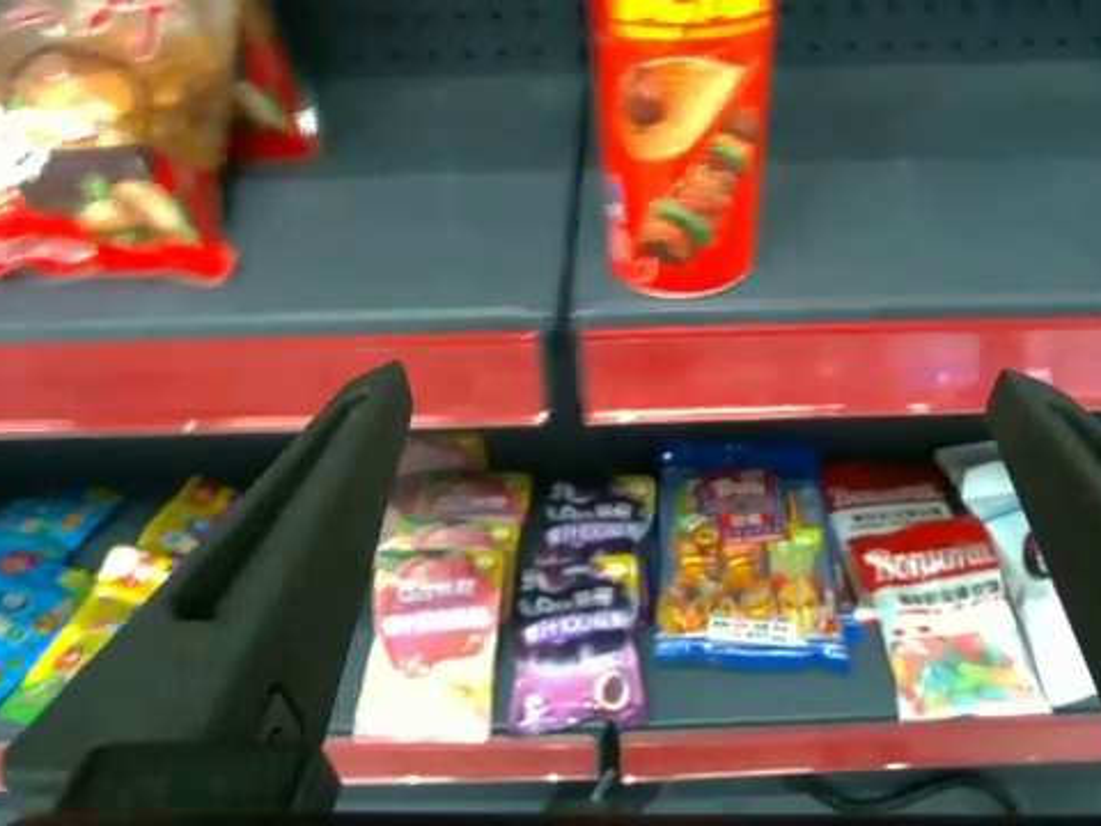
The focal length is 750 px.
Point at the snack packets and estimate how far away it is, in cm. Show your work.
Location: (753, 563)
Edge pixels: (662, 554), (839, 561)
Apparent size = sqrt((839 - 662)**2 + (561 - 554)**2) = 177 px
Real size ~ 16.2 cm
Depth = focal length * real size / apparent size = 750 * 16.2 / 177 = 68.6 cm
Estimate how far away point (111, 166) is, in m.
0.34
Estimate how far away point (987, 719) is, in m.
0.62
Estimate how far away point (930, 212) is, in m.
0.38
